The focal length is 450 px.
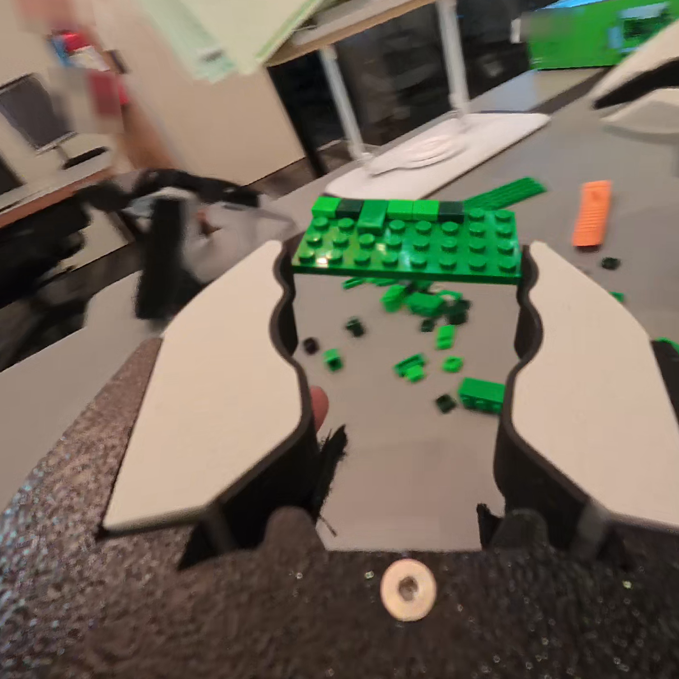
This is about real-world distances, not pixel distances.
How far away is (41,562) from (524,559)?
0.058 metres

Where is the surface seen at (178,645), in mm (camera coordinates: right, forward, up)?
(-15, 53, -30)

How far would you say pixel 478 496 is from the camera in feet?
0.578

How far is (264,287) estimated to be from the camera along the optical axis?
0.107 meters

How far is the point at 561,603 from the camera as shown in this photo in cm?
5.0

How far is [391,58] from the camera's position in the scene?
312.7 centimetres

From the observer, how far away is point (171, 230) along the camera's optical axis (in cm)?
39.1

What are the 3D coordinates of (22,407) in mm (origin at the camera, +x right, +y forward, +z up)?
(-265, 444, -50)

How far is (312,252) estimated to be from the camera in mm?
128

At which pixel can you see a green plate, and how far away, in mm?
(404, 247), 127 mm

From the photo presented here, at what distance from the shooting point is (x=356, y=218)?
13.9cm

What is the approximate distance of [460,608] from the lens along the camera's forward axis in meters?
0.051

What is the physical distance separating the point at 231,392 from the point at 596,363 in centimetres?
6.6

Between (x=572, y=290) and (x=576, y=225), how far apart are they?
217 mm
